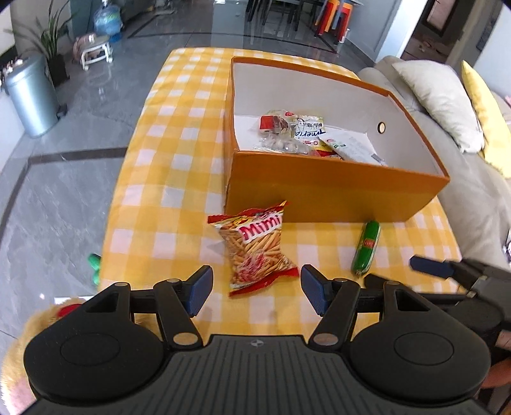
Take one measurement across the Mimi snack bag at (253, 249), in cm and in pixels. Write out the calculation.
Actual size ≈ 8.2 cm
Edge pixels: (246, 210), (261, 288)
Apparent size = √((261 − 246)² + (288 − 210)²) = 79 px
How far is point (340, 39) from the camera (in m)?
2.142
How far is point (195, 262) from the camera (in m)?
0.253
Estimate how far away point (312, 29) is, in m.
2.337
